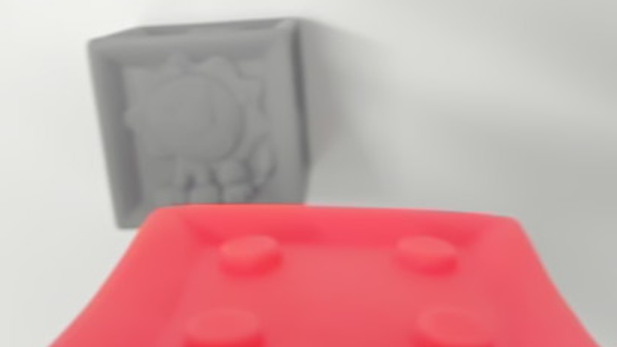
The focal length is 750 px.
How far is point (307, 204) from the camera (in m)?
0.274
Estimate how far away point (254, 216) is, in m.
0.101
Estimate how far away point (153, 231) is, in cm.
9.7
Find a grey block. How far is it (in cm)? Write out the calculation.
Location: (199, 100)
Edge pixels: (102, 132), (301, 102)
Span in the image = √((301 - 102)² + (132 - 102)²) = 201 px
Real span ≈ 5.7 cm
Distance from the camera = focal length · real span / span in the image = 750 · 5.7 / 201 = 21.3 cm
